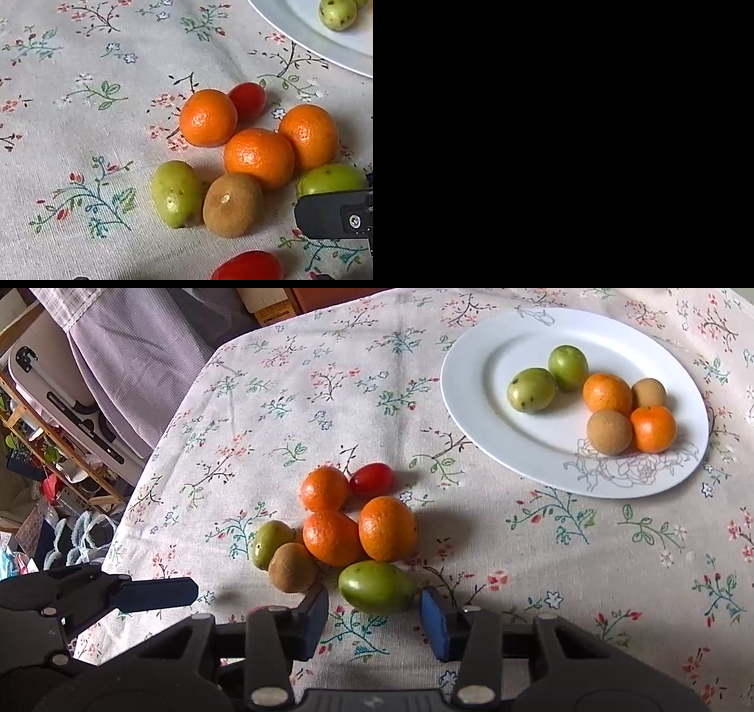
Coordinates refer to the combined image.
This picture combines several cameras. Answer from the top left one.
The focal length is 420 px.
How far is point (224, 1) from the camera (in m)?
0.30
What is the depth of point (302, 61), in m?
0.27
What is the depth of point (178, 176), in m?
0.18
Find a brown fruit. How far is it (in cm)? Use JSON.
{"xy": [233, 203], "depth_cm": 17.6}
